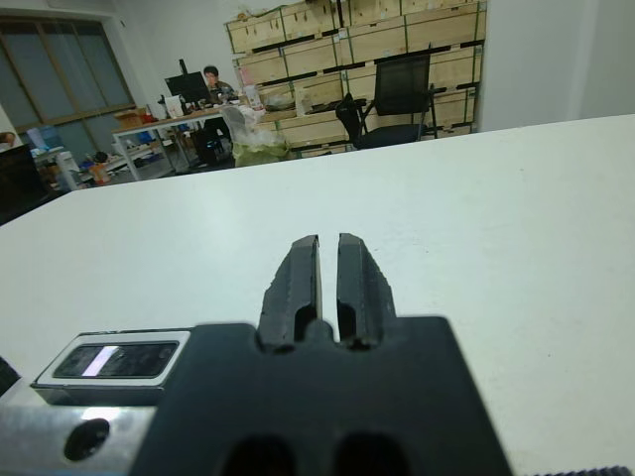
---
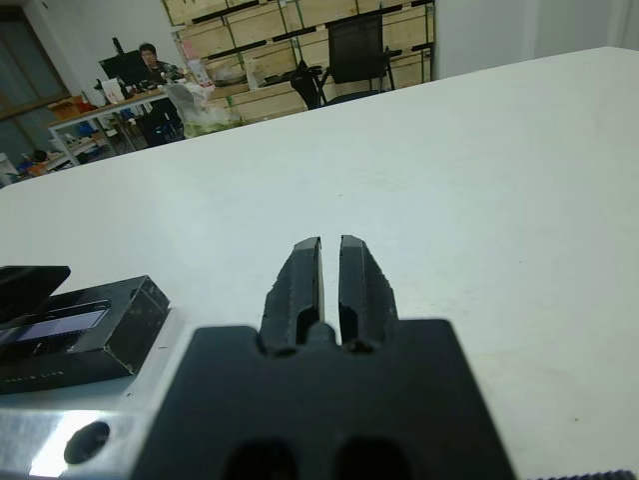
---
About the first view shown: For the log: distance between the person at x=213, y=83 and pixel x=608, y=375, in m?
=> 4.12
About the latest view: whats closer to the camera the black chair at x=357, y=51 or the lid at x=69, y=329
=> lid
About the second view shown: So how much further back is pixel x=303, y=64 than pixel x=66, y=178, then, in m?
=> 1.63
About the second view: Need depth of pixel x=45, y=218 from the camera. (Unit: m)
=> 0.43
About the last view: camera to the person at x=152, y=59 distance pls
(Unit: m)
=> 3.08
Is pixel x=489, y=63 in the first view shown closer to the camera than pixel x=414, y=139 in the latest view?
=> No
